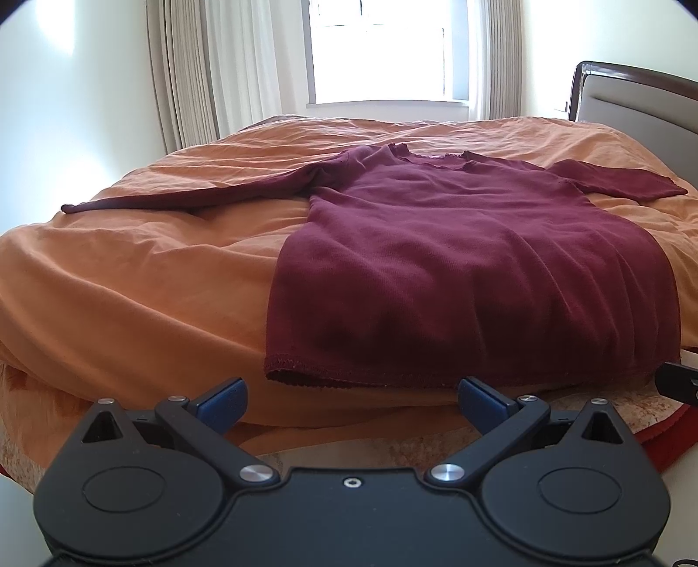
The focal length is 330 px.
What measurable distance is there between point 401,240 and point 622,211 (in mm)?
412

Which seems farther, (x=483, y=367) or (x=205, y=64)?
(x=205, y=64)

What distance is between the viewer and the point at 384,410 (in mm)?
229

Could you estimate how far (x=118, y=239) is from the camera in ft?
0.866

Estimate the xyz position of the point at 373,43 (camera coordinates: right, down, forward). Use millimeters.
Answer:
(208, -2681, 2616)

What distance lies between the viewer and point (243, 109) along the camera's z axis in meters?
2.345

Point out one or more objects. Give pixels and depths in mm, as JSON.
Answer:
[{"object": "rumpled orange duvet", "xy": [131, 283], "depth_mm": 236}]

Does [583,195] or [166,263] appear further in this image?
[583,195]

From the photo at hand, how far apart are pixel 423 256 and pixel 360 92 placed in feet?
11.020

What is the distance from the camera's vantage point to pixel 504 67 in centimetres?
210.2

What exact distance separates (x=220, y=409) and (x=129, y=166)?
2.644 meters

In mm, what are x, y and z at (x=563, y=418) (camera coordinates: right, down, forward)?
(65, 36, 82)

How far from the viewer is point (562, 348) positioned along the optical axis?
19.8 cm

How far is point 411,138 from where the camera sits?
71.1 cm

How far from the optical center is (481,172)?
19.64 inches

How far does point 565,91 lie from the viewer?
1632 mm

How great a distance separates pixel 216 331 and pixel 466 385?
15.7 cm

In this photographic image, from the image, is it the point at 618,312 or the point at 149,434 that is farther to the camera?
the point at 618,312
